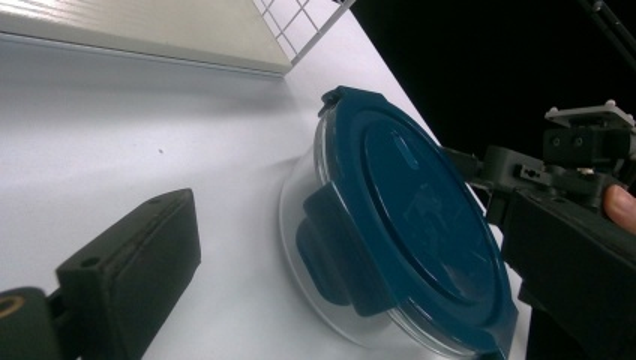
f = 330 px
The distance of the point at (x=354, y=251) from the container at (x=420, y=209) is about 0.065m.
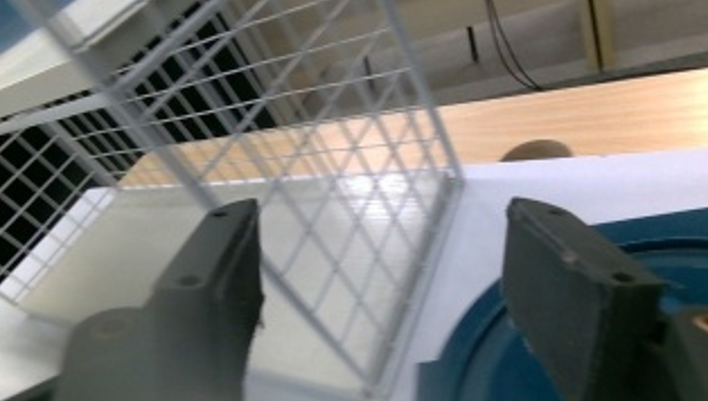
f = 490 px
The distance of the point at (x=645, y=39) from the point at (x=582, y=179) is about 1.473m.
